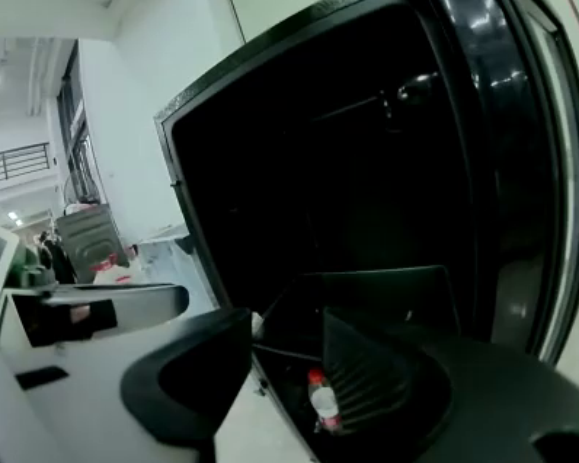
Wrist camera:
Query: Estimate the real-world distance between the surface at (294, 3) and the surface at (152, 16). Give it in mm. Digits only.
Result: 1077
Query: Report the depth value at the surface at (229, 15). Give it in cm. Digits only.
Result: 88.5
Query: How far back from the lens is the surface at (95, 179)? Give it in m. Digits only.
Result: 2.741
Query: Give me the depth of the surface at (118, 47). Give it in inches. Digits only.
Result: 46.8
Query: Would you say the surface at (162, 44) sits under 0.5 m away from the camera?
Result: No
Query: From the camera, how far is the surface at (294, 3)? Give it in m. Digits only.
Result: 0.762
